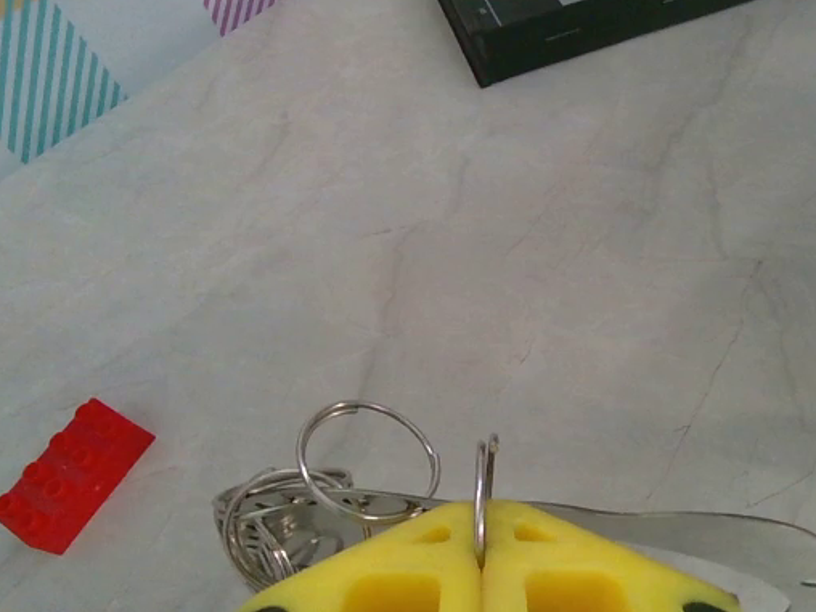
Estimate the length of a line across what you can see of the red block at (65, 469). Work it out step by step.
Real span ~ 3.5 cm
Opposite edges: (43, 452), (103, 500)
Span in the image = sqrt((103 - 43)**2 + (500 - 452)**2) = 77 px
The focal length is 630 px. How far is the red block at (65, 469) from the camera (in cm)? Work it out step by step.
Distance = focal length * real span / span in the image = 630 * 3.5 / 77 = 28.6 cm
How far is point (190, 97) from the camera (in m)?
0.46
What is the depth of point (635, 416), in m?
0.28
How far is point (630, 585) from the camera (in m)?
0.07
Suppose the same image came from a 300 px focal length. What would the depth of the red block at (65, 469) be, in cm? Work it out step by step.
Distance = focal length * real span / span in the image = 300 * 3.5 / 77 = 13.6 cm
